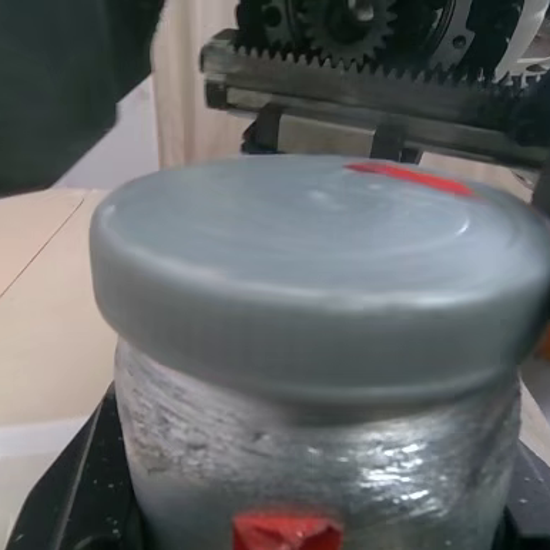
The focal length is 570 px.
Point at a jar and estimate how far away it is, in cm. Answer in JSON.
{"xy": [327, 319], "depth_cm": 5.0}
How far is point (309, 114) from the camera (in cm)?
11.4
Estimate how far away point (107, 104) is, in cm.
9.0
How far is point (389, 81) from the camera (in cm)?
10.6
